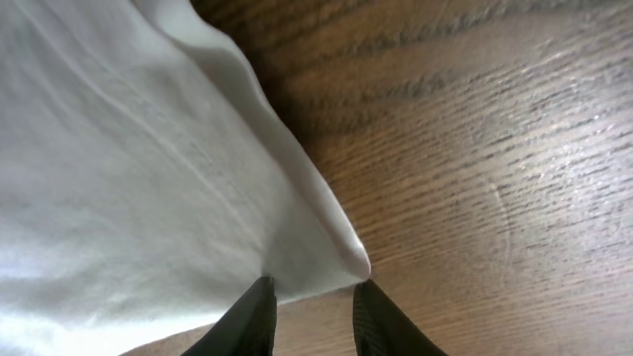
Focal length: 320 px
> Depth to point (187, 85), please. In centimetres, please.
It's roughly 7.3 centimetres from the lens.
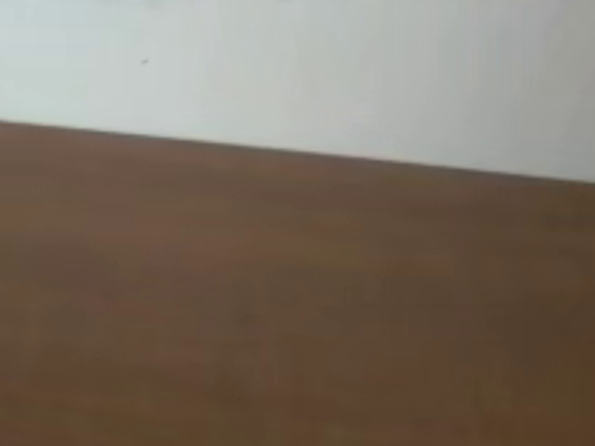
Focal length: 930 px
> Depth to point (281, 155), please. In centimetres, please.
It's roughly 63.0 centimetres from the lens.
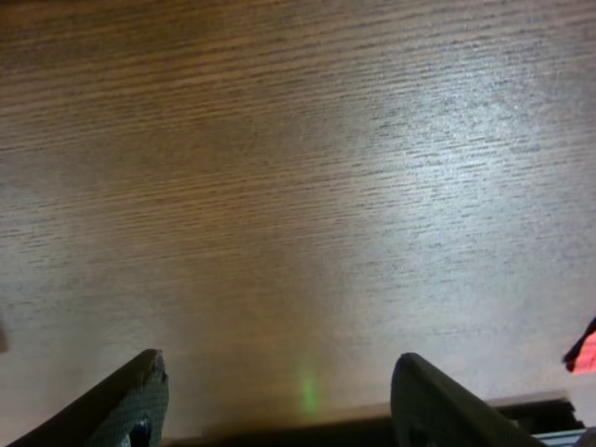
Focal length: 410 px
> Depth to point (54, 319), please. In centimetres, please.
It's roughly 19.8 centimetres from the lens.
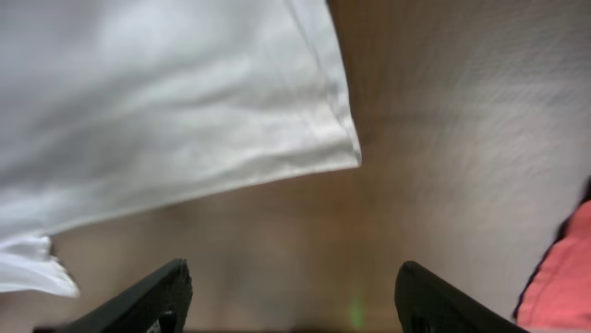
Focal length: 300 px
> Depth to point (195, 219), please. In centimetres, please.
It's roughly 26.4 centimetres from the lens.
